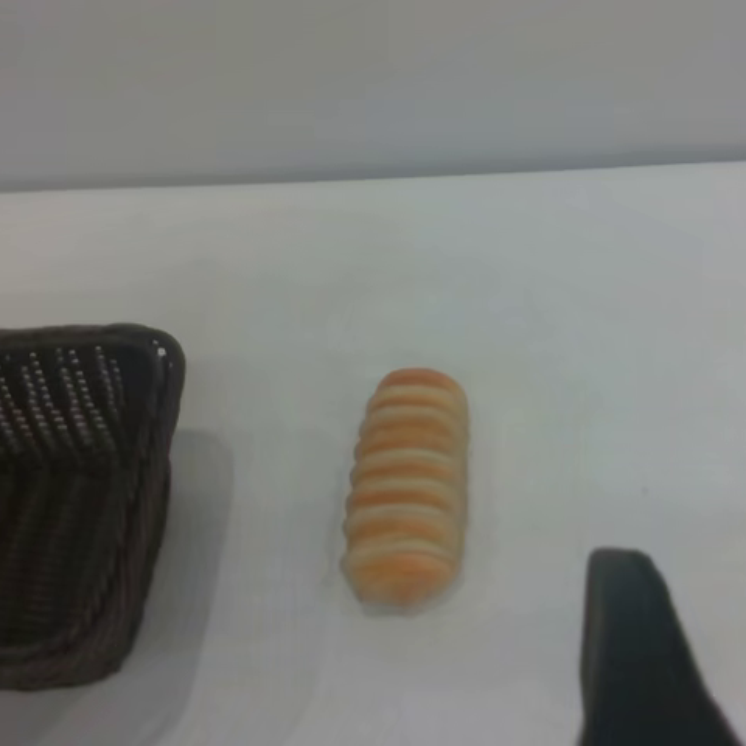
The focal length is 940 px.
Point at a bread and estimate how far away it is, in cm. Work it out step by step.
Position in the image: (406, 484)
Endpoints: (400, 610), (416, 369)
Size in pixels = √((416 - 400)² + (610 - 369)²) = 242 px
Actual size ≈ 13.8 cm
Distance = focal length × actual size / size in pixels = 940 × 13.8 / 242 = 53.6 cm
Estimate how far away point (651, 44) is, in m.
0.678
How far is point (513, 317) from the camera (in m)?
0.626
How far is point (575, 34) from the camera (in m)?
0.674
